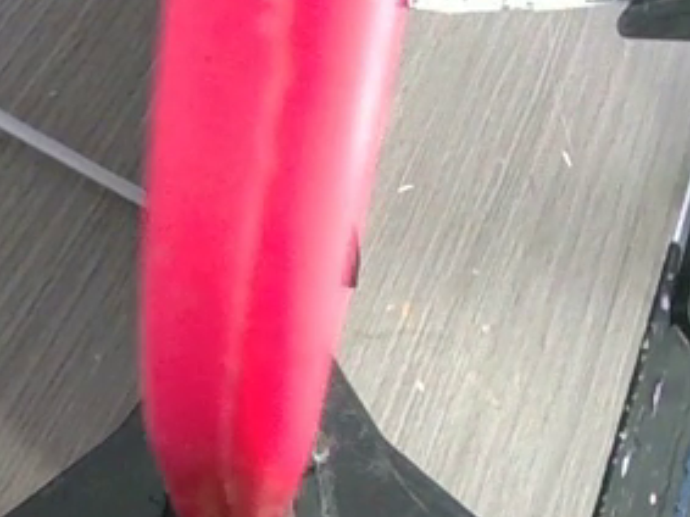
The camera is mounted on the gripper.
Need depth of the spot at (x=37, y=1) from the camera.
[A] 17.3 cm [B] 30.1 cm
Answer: B
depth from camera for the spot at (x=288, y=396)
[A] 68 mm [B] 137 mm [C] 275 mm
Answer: A
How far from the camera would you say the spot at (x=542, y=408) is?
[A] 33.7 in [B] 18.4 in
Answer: B
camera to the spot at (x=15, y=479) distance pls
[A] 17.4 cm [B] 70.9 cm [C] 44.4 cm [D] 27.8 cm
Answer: D
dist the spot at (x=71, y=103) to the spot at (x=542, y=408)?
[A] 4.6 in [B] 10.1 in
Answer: B
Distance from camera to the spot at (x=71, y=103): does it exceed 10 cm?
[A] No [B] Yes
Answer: B
